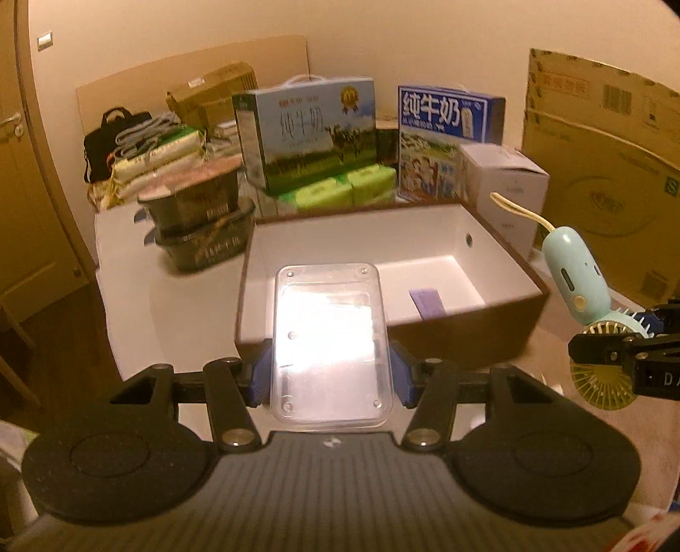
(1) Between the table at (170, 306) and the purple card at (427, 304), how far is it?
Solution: roughly 42.1 centimeters
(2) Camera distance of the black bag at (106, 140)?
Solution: The camera is 105.6 centimeters from the black bag at (106, 140).
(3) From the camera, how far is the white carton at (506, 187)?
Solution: Approximately 44.0 centimeters.
